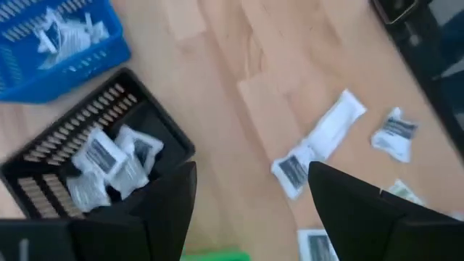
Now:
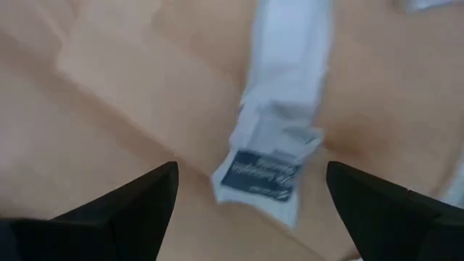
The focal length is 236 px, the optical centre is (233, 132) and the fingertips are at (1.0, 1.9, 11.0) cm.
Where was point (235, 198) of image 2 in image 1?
[276, 173]
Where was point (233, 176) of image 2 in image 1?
[283, 164]
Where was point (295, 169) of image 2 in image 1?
[305, 175]
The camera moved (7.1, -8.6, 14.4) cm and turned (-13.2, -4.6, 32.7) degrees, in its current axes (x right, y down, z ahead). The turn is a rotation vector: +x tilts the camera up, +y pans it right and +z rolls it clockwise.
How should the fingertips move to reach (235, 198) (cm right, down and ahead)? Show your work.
In image 1: (276, 173)
Lens distortion: small
Without the rotation = (276, 173) rotated by (13.2, 4.6, -32.7) degrees = (295, 86)
Parallax in y = 86 - 198 = -112 px
Pixels from centre = 86 - 132 = -46 px
Depth = (focal length * move down - pixels from centre * move ahead) / parallax = (236 * (-8.6) - (-46) * 14.4) / (-112) = (-2029.6 - (-662.4)) / (-112) = -1367.2 / (-112) = 12.2 cm
Right of the camera = (x - centre x) * depth / focal length = (235 - 233) * 12.2 / 236 = 0.1 cm
Down from the camera = (y - centre y) * depth / focal length = (198 - 132) * 12.2 / 236 = 3.4 cm
From the fingertips = (right, down, depth) - fingertips = (0.1, 3.4, 12.2) - (1.0, 1.9, 11.0) = (-0.9, 1.5, 1.2) cm
Would the fingertips close on that exact spot? no
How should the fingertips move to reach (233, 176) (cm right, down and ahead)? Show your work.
In image 1: (283, 164)
Lens distortion: small
Without the rotation = (283, 164) rotated by (13.2, 4.6, -32.7) degrees = (297, 74)
Parallax in y = 74 - 176 = -102 px
Pixels from centre = 74 - 132 = -58 px
Depth = (focal length * move down - pixels from centre * move ahead) / parallax = (236 * (-8.6) - (-58) * 14.4) / (-102) = (-2029.6 - (-835.2)) / (-102) = -1194.4 / (-102) = 11.7 cm
Right of the camera = (x - centre x) * depth / focal length = (233 - 233) * 11.7 / 236 = 0.0 cm
Down from the camera = (y - centre y) * depth / focal length = (176 - 132) * 11.7 / 236 = 2.2 cm
From the fingertips = (right, down, depth) - fingertips = (0.0, 2.2, 11.7) - (1.0, 1.9, 11.0) = (-1.0, 0.3, 0.7) cm
Would the fingertips close on that exact spot? maybe
